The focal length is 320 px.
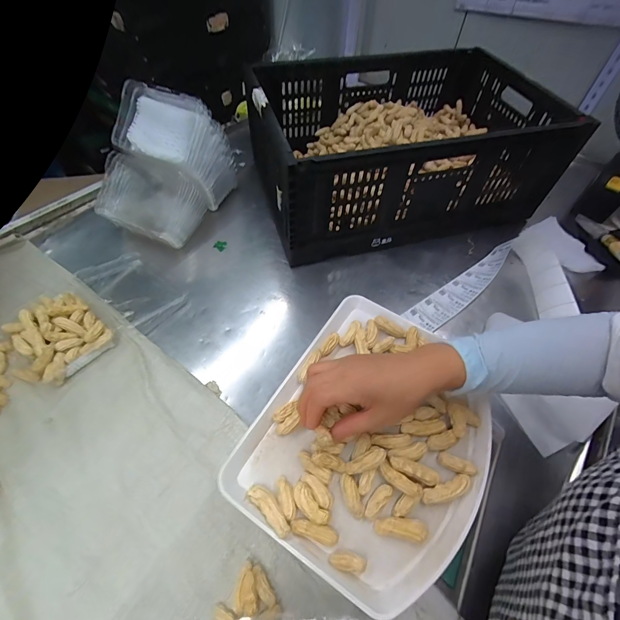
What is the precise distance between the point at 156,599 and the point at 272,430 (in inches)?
9.04

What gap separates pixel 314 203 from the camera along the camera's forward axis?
0.549m

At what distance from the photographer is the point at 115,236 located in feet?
2.225

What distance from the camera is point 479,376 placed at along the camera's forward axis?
30.5cm

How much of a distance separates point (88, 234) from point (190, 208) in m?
0.237

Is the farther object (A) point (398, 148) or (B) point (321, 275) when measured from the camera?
(B) point (321, 275)

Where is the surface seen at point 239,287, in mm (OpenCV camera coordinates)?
(-136, -44, 617)

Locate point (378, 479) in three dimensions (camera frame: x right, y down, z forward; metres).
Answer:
(0.071, 0.177, 0.332)

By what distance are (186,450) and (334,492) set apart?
0.752 feet

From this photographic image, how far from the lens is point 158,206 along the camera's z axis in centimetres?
61.5

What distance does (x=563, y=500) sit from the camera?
0.796ft

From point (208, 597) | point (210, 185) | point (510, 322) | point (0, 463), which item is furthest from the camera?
point (210, 185)

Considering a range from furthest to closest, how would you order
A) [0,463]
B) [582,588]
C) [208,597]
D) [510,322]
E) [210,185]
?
[210,185]
[510,322]
[0,463]
[208,597]
[582,588]

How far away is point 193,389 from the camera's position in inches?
18.85

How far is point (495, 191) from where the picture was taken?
68.1 cm

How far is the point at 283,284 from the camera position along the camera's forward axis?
2.046ft

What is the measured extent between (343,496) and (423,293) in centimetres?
42.4

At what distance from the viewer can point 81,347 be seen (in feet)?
1.629

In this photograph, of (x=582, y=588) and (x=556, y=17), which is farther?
(x=556, y=17)

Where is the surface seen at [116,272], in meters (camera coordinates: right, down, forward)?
(-0.367, -0.070, 0.604)

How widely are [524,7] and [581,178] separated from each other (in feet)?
1.566

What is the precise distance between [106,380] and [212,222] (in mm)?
401

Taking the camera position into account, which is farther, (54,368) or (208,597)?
(54,368)
